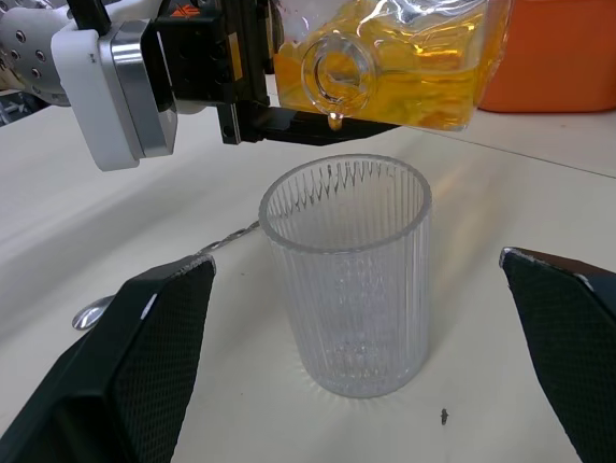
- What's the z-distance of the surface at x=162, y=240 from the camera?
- approximately 0.314 m
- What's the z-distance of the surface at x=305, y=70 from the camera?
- approximately 0.167 m
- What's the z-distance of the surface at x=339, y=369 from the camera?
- approximately 0.187 m
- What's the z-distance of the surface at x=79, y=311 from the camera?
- approximately 0.268 m
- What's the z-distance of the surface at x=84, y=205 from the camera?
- approximately 0.376 m
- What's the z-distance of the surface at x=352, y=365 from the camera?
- approximately 0.182 m
